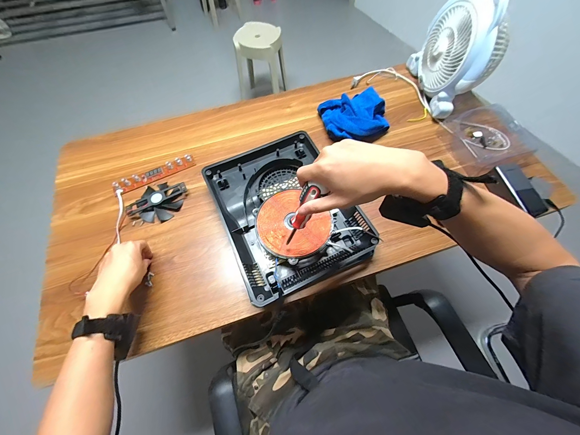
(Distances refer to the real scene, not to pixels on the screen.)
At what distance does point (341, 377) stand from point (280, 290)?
0.236 m

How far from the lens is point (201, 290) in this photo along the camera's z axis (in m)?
0.506

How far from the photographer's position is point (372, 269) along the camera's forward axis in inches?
20.53

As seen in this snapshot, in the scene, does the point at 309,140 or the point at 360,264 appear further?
the point at 309,140

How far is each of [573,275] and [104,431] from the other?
0.591 m

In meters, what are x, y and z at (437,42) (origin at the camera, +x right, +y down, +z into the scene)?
(0.402, -0.477, 0.670)

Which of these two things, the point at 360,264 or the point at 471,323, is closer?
the point at 360,264

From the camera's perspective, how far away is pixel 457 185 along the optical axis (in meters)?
0.285

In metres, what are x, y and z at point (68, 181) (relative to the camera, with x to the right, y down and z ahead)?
(-0.551, -0.090, 0.614)

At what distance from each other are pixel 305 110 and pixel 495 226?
58.3 centimetres

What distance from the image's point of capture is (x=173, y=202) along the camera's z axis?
1.939ft

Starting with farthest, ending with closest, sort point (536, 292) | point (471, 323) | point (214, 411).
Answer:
point (471, 323) → point (214, 411) → point (536, 292)

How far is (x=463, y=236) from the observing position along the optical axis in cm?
33.4

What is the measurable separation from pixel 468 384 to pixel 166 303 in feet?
1.691

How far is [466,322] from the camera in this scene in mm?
1026

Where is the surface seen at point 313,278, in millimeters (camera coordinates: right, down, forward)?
(48, 126, 508)

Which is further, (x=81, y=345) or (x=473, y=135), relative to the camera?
(x=473, y=135)

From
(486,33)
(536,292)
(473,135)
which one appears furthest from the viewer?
(473,135)

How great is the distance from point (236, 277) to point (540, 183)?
0.725 meters

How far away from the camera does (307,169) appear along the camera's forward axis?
310 millimetres

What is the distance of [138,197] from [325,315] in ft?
1.894

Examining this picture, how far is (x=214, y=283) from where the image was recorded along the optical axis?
513 millimetres

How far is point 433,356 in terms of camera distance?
1083 millimetres
